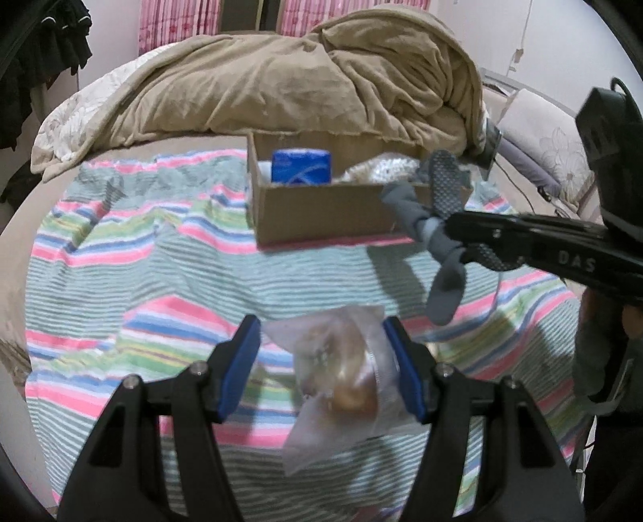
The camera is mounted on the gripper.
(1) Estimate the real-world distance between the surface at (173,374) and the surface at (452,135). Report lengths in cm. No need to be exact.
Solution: Close to 73 centimetres.
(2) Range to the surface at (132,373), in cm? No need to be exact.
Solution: Depth: 9 centimetres.
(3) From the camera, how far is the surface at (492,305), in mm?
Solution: I'd say 224 millimetres.
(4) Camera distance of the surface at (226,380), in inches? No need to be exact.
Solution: Roughly 3 inches from the viewpoint.
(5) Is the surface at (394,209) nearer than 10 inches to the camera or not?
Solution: Yes.
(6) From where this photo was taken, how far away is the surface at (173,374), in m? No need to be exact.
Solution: Estimated at 0.11 metres.
